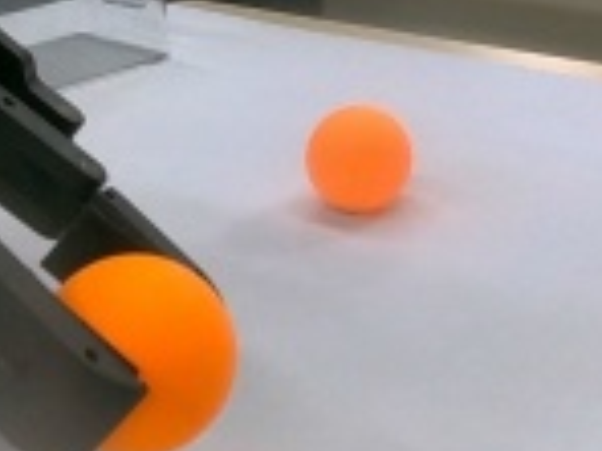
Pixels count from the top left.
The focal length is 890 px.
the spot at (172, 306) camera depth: 16.4 cm.
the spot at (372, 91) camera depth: 46.2 cm.
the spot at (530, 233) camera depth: 31.0 cm.
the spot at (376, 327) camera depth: 26.1 cm.
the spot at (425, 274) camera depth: 28.7 cm.
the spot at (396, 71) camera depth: 49.4 cm.
